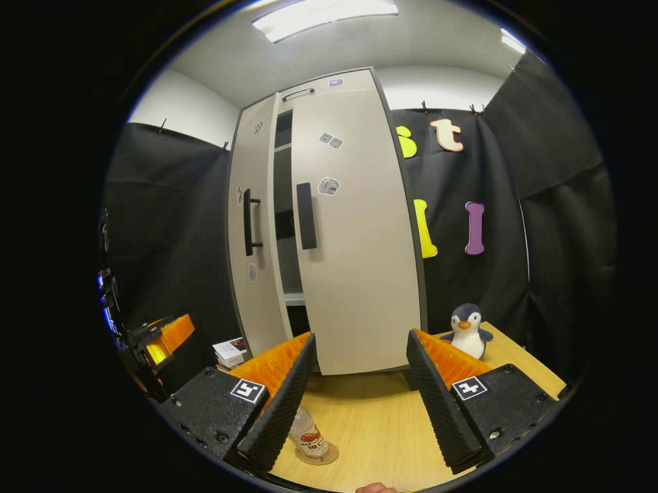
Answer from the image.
**Question:** I want to know how far the surface at 384,157 is from the camera. (Unit: inches) Leave out the unit.
**Answer:** 16.3

**Question:** how far is it the toy penguin at 467,330 to the surface at 384,157
(Unit: inches) Leave out the unit.
**Answer:** 21.8

**Question:** Let me know the depth of the toy penguin at 467,330. (Unit: inches) Leave out the unit.
**Answer:** 16.7

**Question:** Which is farther from the spot the photo was taken from, the surface at 445,324 or the surface at 412,389?
**Answer:** surface at 445,324

**Question:** Tell me which of the surface at 386,201 and the surface at 469,230 is more distant from the lens.
**Answer:** surface at 469,230

